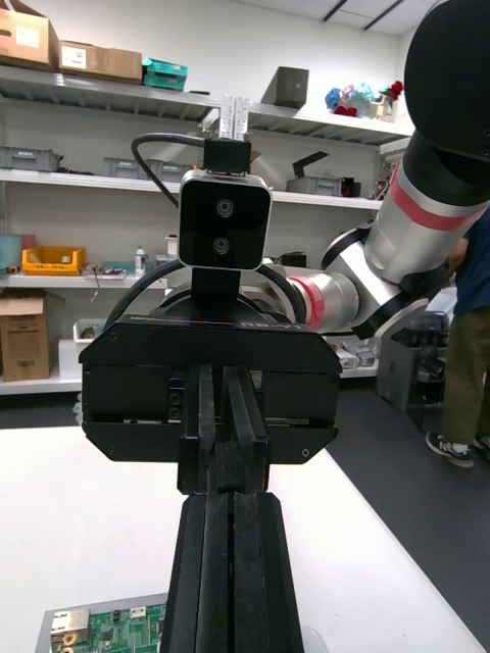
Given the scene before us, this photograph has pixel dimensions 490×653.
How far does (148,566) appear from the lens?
0.54 m

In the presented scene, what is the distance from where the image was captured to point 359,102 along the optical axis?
272.5cm

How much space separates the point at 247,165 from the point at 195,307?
0.240 ft

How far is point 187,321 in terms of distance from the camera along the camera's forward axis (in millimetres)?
180

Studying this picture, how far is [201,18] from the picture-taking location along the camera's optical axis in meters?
2.68

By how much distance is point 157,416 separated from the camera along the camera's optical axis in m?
0.18

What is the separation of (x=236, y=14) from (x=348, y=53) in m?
0.89

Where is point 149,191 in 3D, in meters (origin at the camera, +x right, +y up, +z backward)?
(-0.601, 0.875, -2.610)

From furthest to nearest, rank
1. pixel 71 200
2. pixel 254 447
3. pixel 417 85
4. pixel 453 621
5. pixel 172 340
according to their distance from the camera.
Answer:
pixel 71 200 → pixel 453 621 → pixel 417 85 → pixel 172 340 → pixel 254 447

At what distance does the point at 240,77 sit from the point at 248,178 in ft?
10.30

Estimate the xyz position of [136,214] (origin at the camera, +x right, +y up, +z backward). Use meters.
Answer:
(-0.757, 0.794, -2.875)

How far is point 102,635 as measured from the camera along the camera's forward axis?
0.30 m

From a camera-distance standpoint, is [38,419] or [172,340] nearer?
[172,340]

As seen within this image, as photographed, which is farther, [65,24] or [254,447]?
[65,24]

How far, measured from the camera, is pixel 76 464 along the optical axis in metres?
0.77

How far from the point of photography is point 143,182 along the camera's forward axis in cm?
250.9

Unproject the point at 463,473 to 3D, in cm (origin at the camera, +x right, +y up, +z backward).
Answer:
(118.5, -79.6, -211.4)

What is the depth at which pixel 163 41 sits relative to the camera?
264.7 centimetres

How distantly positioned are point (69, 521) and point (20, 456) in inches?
9.42

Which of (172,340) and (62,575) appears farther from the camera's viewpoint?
(62,575)

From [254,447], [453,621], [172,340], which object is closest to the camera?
[254,447]

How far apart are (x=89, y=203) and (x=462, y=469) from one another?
9.394 feet

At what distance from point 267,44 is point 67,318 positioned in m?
2.42
